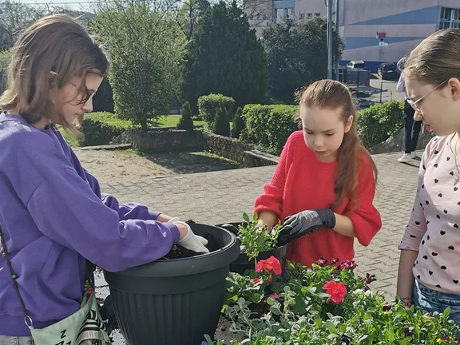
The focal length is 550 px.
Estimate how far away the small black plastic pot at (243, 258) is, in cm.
203.1
